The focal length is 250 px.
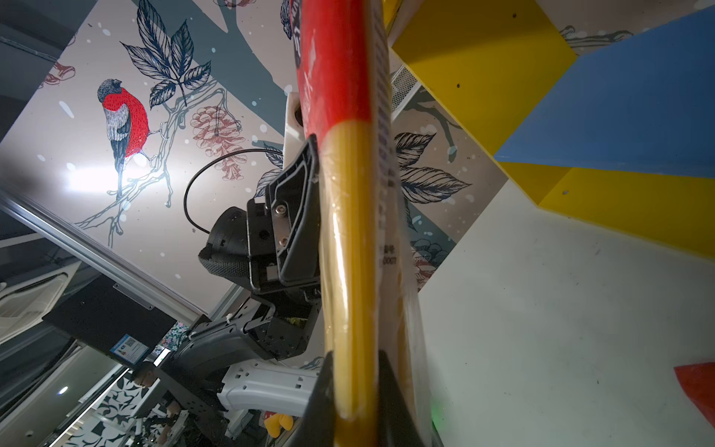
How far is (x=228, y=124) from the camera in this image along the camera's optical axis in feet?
1.957

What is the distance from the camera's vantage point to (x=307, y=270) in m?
0.162

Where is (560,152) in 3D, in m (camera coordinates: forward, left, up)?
(0.323, -0.264, 0.081)

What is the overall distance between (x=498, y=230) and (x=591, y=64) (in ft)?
0.973

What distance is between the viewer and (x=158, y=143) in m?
0.583

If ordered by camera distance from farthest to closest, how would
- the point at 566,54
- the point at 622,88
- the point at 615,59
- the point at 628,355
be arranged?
the point at 566,54 → the point at 615,59 → the point at 622,88 → the point at 628,355

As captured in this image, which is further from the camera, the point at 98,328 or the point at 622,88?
the point at 98,328

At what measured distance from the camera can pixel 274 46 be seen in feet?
1.907

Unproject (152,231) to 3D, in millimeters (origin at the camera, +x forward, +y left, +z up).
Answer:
(611, 496, -28)

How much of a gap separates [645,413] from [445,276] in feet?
1.200

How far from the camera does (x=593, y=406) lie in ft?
0.871

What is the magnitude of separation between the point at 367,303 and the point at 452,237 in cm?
69.1

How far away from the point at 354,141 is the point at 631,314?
39.9 centimetres

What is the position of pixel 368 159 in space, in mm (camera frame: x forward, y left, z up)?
(72, -4, 16)

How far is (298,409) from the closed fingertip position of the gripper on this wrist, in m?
0.344

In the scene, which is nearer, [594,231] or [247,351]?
[247,351]

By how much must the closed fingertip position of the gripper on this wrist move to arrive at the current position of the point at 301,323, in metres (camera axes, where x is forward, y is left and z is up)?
(0.175, 0.058, -0.053)

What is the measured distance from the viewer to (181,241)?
2.042 ft

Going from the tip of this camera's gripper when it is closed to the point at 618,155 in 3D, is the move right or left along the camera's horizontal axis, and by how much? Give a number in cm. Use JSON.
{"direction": "right", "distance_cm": 26.7}

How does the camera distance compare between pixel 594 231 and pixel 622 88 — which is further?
pixel 594 231

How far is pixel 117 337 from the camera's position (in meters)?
0.640

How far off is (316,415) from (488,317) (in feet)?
1.493

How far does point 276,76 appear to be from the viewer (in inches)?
23.33

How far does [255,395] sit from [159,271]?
445 millimetres

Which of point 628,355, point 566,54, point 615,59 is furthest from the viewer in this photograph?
point 566,54

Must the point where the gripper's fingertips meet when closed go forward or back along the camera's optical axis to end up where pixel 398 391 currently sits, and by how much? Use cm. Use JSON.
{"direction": "back", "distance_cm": 2.1}

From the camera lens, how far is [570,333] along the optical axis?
32.1 centimetres
